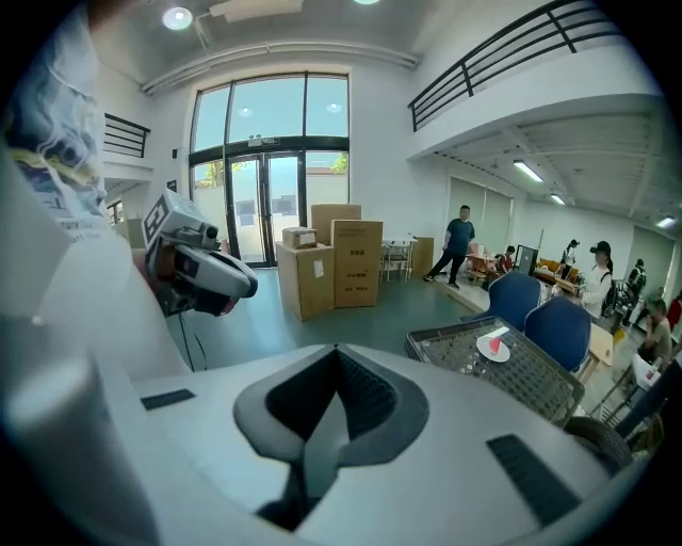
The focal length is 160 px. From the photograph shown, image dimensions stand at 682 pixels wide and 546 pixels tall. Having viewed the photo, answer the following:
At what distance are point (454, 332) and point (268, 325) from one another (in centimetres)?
169.9

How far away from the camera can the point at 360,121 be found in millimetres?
2510

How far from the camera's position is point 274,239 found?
3.199m

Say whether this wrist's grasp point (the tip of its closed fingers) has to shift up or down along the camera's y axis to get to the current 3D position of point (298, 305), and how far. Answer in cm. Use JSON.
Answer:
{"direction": "down", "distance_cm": 33.7}

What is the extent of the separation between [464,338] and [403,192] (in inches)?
127.52

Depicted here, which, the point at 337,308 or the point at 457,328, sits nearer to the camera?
the point at 457,328

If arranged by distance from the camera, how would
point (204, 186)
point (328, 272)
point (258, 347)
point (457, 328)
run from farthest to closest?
point (204, 186) > point (328, 272) > point (258, 347) > point (457, 328)

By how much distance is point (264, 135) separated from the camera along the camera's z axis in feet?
8.129

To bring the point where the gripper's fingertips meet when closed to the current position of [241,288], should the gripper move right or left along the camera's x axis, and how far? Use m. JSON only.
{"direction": "left", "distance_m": 0.096}

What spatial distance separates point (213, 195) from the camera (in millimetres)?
2701

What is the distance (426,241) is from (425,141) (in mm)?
2078

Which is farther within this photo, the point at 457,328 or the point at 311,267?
the point at 311,267

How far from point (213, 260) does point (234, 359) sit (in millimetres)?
1515

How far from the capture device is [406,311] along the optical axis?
77.11 inches

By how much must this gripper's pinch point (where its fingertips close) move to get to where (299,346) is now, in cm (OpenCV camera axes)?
(-37.3, 66.7, 128.6)

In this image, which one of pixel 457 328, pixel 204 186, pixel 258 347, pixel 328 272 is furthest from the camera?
pixel 204 186

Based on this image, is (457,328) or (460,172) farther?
(460,172)

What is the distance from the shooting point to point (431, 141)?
2025 millimetres

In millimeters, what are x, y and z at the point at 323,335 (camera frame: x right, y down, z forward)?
(-174, 669, 1543)

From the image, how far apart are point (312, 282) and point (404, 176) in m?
2.931

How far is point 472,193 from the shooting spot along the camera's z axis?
3268mm

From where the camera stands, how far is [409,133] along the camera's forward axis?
2.638 meters

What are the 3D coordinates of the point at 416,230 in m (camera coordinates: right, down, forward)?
(1.691, -0.857, 3.350)

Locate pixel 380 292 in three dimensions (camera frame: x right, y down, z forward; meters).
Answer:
(0.630, 0.369, 2.448)

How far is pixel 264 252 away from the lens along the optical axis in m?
3.219

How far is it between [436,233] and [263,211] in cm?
384.9

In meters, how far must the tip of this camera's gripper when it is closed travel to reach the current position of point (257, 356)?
1.525
